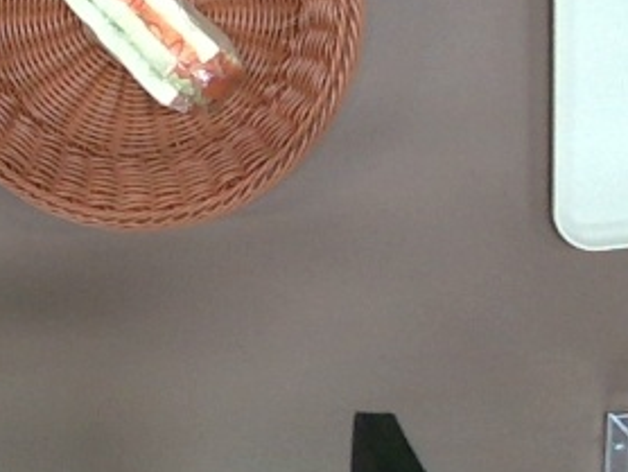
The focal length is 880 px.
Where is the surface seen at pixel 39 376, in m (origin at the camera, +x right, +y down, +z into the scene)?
(-0.215, 0.110, 0.676)

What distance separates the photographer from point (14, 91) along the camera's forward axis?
58.7 centimetres

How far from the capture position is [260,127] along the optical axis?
1.994ft

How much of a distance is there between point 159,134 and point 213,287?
5.14 inches

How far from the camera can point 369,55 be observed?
63.1 cm

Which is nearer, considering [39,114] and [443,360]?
[39,114]

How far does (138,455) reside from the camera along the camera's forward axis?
71.1cm

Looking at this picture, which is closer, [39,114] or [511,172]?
[39,114]

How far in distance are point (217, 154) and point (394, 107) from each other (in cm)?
13.4

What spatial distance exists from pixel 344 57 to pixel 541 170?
0.193m

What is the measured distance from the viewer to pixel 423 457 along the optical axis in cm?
75.0

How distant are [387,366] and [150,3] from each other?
35.5 centimetres

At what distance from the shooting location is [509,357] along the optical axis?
28.77 inches

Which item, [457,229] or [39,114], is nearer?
[39,114]

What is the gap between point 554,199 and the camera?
68.9 centimetres

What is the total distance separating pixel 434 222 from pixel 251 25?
0.673 ft

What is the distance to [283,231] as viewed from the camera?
2.186ft

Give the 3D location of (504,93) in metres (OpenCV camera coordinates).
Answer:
(0.135, -0.104, 0.657)

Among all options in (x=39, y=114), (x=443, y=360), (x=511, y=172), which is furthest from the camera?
(x=443, y=360)

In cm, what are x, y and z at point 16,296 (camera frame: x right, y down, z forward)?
(-22.7, 4.8, 65.1)

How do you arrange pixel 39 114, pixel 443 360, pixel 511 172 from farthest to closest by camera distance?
pixel 443 360, pixel 511 172, pixel 39 114

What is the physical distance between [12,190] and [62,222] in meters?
0.073

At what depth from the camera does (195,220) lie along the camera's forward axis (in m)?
0.596
